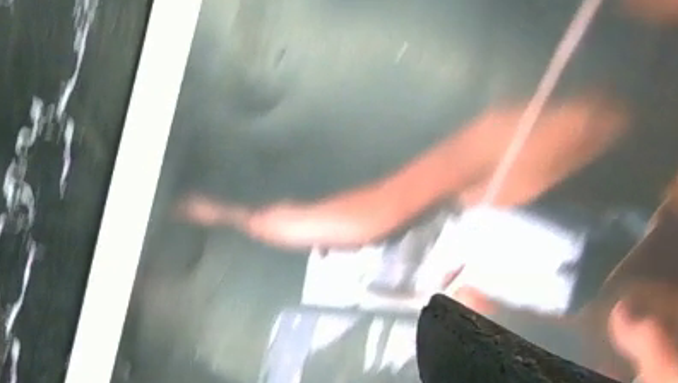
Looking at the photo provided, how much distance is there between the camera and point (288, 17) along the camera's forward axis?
0.279 meters

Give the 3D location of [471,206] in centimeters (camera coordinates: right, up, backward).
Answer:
(5.2, -0.6, -31.1)

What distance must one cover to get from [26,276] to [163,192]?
0.201 ft

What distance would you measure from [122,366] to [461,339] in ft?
0.628

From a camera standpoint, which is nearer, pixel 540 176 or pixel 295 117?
pixel 295 117

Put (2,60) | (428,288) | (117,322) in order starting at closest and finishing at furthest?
(2,60) → (117,322) → (428,288)

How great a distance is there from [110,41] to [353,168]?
10.4 centimetres

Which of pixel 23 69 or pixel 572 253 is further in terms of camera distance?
pixel 572 253

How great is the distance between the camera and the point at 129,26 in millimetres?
265

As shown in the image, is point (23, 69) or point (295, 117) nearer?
point (23, 69)

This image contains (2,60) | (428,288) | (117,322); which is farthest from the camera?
(428,288)

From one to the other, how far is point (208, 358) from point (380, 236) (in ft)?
0.276

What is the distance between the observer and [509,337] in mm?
119

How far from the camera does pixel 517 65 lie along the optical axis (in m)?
0.309

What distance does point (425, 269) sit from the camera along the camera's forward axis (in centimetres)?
31.0

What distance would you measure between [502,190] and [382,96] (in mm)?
64

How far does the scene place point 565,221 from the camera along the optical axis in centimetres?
32.5

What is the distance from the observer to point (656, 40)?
325 mm

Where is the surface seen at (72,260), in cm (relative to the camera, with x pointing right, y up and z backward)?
(-10.1, -2.6, -27.0)

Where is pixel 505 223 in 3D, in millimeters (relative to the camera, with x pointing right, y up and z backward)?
(67, -13, -317)

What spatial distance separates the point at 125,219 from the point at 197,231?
1.10 inches

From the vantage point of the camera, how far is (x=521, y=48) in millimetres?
308

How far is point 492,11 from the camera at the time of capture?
303mm
